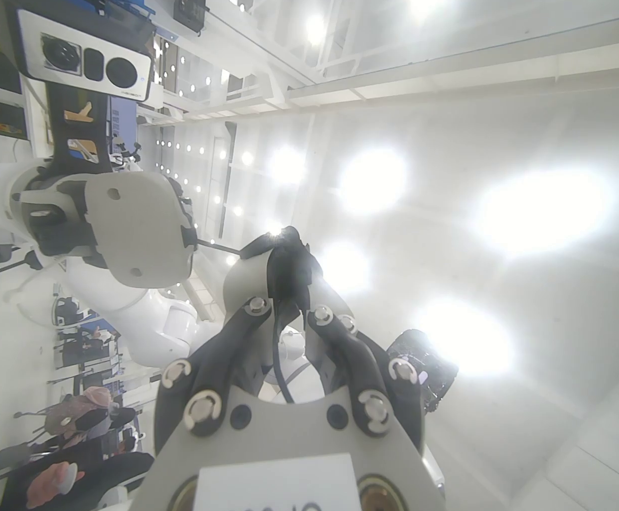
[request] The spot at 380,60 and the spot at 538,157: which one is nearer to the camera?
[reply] The spot at 538,157.
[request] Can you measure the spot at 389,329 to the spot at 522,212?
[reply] 246 centimetres.
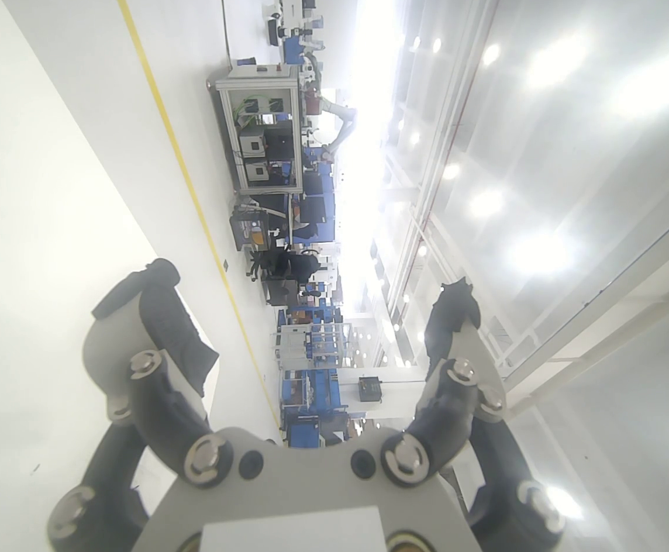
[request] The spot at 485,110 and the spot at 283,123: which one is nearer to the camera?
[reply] The spot at 283,123.
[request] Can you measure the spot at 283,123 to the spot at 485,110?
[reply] 448 centimetres.
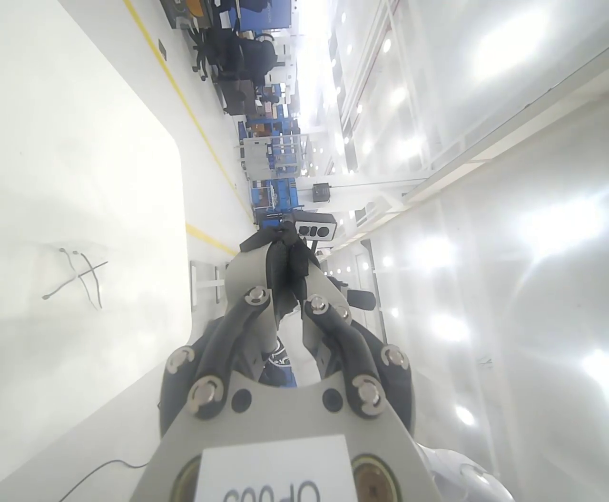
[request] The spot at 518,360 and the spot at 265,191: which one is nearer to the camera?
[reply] The spot at 518,360.
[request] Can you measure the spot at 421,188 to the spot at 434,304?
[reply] 254 centimetres.
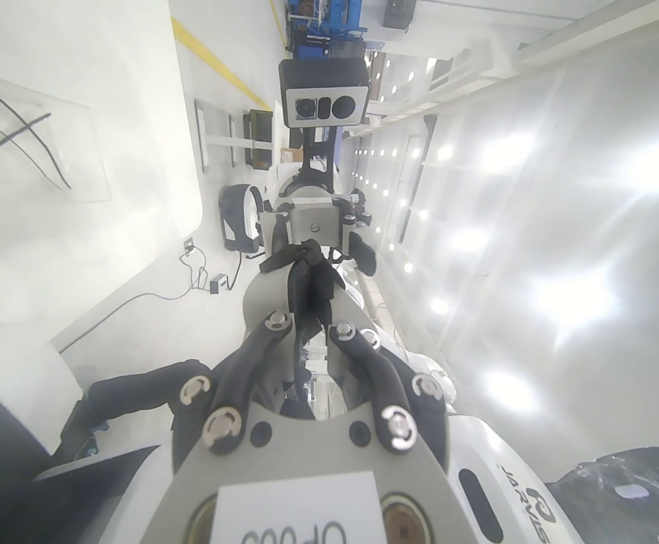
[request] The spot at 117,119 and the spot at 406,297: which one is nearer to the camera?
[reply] The spot at 117,119.
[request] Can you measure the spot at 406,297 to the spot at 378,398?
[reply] 650 centimetres.
